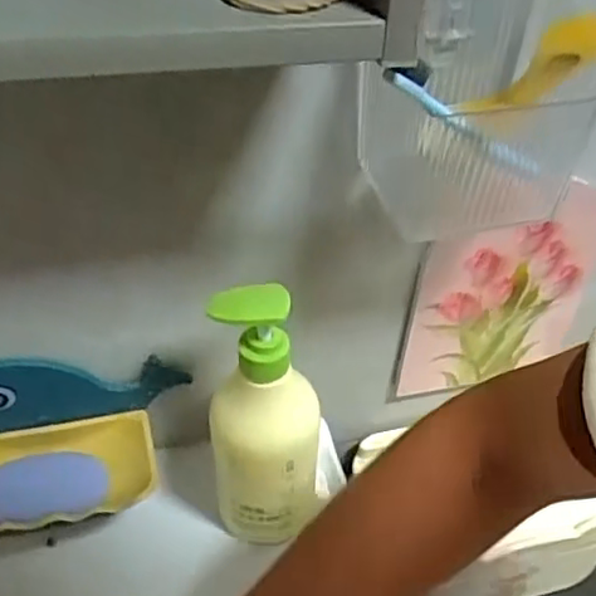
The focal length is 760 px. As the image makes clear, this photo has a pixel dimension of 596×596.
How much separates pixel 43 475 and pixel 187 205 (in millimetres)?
209

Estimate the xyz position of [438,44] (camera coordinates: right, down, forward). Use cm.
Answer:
(7.8, -14.1, 42.6)

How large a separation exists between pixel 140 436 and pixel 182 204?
7.00 inches

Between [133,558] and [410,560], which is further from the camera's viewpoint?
[133,558]

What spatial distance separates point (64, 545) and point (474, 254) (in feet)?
1.154

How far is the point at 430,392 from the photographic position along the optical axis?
0.630 metres

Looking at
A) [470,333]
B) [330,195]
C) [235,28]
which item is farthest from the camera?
[470,333]

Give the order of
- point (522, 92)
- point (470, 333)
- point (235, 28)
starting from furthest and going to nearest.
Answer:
1. point (470, 333)
2. point (522, 92)
3. point (235, 28)

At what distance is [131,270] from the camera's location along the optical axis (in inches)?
18.59

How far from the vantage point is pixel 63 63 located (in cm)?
26.4

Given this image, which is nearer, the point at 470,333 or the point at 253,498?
the point at 253,498

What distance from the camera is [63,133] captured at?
415 millimetres

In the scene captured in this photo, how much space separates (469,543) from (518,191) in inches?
7.72

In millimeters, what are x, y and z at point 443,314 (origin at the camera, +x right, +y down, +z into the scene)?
(110, 13, 568)

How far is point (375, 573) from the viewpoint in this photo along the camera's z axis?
0.377 metres

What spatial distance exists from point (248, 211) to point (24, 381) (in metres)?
0.185

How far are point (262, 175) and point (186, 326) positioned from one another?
12.1cm

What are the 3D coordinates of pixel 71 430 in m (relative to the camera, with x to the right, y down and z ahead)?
(-0.156, 0.092, 0.530)

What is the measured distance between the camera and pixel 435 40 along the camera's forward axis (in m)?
0.422

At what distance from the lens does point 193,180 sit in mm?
452

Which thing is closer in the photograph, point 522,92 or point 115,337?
point 522,92

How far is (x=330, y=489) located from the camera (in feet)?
1.973

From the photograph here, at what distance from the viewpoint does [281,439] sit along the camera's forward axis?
46.8 cm
